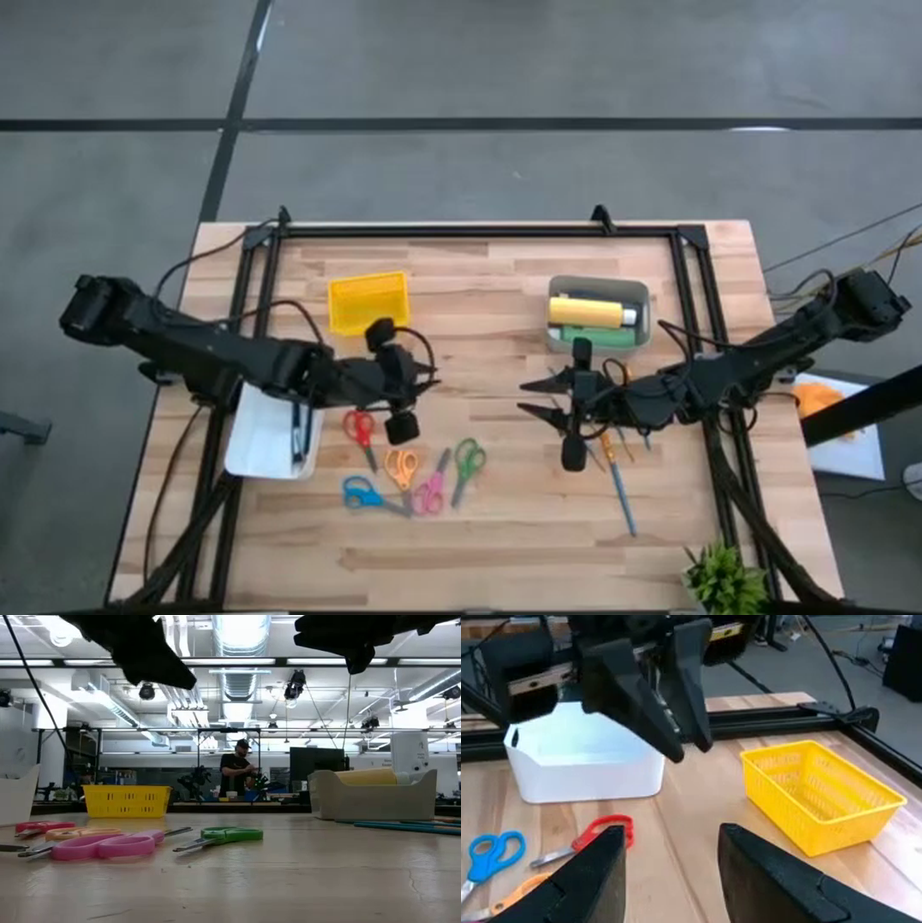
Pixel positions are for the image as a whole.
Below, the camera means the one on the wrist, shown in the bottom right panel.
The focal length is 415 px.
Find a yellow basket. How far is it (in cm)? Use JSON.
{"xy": [821, 792], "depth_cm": 51.1}
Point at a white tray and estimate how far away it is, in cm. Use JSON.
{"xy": [587, 764], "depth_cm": 47.9}
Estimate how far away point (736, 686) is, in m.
3.24
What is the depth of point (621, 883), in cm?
9.0
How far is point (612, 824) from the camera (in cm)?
47.6
